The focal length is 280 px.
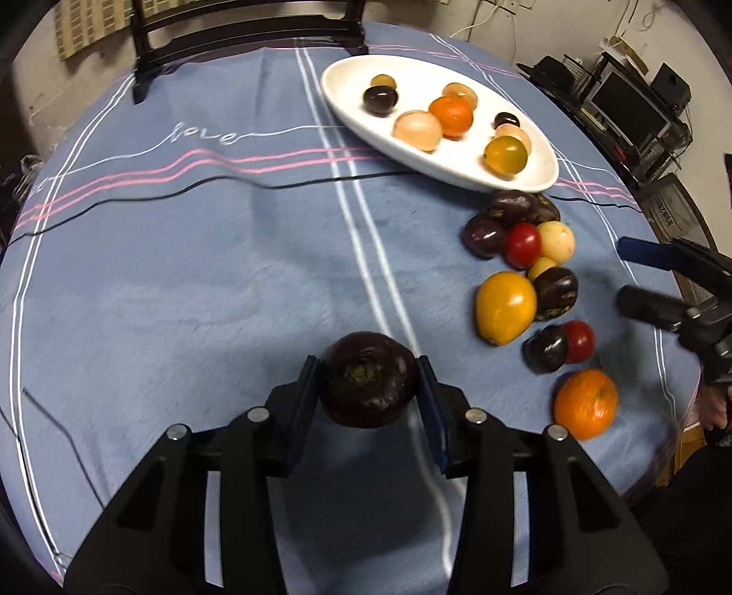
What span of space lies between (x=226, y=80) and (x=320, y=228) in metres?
0.27

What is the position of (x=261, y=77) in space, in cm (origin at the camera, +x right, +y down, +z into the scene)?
(-12.6, -25.7, 24.9)

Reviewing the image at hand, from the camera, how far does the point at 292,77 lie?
25.9 centimetres

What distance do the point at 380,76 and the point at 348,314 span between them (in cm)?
25.2

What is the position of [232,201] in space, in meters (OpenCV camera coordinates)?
(-0.087, -0.058, 0.163)

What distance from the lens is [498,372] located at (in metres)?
0.15

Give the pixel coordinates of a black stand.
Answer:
[247,34]

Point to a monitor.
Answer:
(627, 105)

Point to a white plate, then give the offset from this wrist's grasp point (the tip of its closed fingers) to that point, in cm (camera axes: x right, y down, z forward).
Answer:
(357, 119), offset (-0.5, -15.5, 4.3)

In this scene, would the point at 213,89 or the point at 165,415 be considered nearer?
the point at 165,415

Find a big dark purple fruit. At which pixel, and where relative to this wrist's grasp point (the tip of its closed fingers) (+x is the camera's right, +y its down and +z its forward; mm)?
[366,389], offset (1, 4, -26)

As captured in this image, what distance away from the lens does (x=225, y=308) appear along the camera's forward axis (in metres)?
0.14

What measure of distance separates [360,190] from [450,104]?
0.13m

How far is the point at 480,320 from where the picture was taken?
0.489ft

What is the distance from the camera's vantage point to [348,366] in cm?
11.0

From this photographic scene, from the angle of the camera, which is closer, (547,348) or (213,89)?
(547,348)

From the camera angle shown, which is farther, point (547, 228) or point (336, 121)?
point (336, 121)

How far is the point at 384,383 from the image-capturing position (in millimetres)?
106

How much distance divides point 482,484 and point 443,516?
0.298ft

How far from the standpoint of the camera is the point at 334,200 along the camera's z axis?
0.18 metres

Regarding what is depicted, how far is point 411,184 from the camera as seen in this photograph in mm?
205
